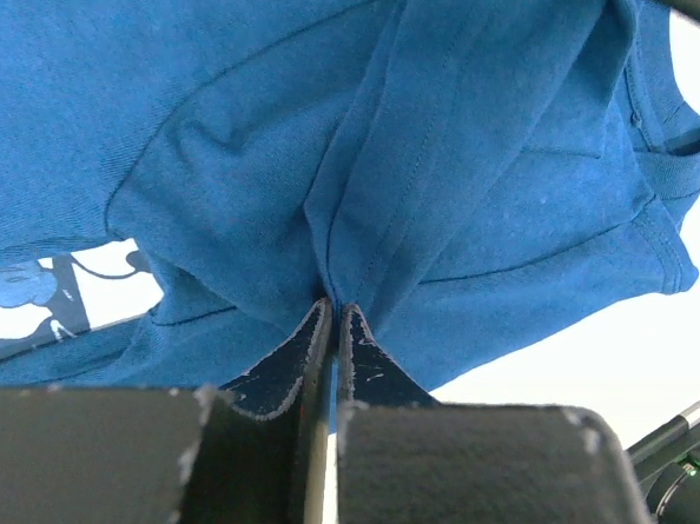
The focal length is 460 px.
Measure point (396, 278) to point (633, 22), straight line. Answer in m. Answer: 0.125
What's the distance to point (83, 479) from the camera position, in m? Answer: 0.030
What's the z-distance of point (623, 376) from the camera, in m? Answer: 0.260
